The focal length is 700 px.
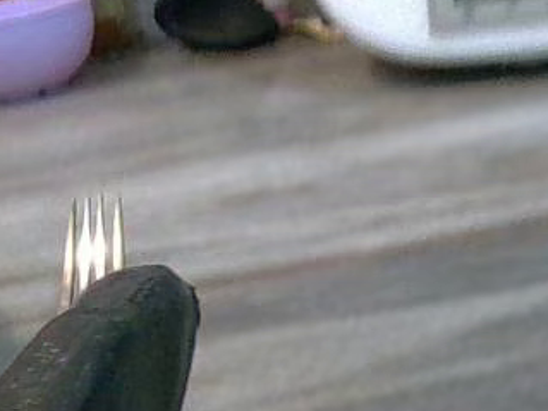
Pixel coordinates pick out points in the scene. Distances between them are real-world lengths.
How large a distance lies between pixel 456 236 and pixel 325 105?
197mm

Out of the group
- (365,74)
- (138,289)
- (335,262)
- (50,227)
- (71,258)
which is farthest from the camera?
(365,74)

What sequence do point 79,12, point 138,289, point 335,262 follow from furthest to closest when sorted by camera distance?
point 79,12
point 335,262
point 138,289

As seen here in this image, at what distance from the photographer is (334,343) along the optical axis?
0.666 feet

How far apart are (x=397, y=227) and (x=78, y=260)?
4.90 inches

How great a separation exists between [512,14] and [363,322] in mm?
256

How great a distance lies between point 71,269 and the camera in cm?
27.8

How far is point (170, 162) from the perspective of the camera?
38.3 centimetres

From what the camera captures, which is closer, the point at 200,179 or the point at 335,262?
the point at 335,262

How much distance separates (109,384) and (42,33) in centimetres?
52.8

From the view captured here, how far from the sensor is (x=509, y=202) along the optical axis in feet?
0.860

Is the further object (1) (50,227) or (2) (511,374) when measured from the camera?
(1) (50,227)

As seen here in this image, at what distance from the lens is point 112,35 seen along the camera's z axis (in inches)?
26.55

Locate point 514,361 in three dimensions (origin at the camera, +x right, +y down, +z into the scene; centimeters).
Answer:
(6.4, 4.1, 17.7)

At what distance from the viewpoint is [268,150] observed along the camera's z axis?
0.371 metres

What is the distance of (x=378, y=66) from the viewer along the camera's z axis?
19.19 inches

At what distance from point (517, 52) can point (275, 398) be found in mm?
283

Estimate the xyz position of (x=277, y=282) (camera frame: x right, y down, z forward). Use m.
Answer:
(0.001, 0.027, 0.242)

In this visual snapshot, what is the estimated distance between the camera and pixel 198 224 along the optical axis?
0.988ft

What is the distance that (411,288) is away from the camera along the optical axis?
22.2 cm

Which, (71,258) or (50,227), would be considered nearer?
(71,258)

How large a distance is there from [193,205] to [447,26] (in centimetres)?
18.8

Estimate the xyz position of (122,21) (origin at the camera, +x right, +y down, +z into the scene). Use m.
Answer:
(-0.134, -0.165, 0.676)
